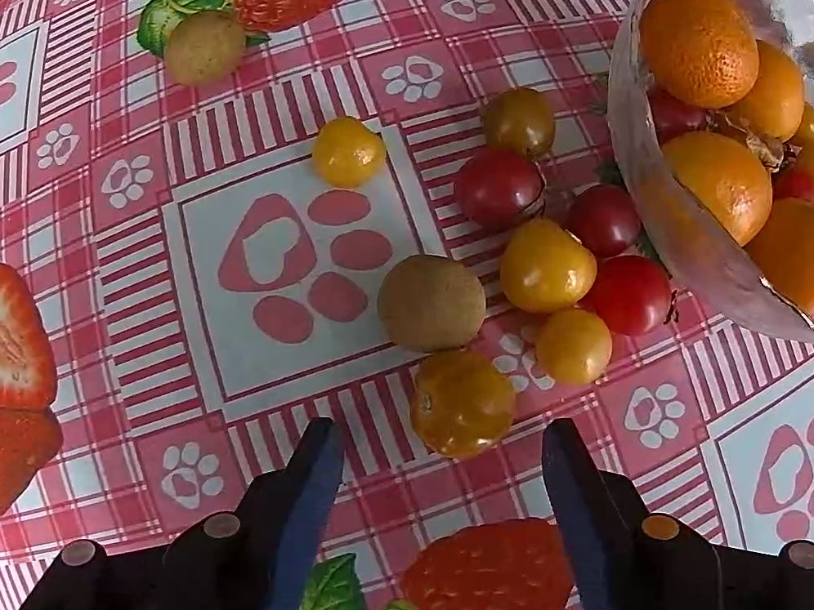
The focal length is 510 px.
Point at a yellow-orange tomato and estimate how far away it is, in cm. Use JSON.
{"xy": [462, 402], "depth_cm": 10.8}
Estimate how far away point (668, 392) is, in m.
0.134
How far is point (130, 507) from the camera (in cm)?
11.5
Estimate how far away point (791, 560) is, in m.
0.057
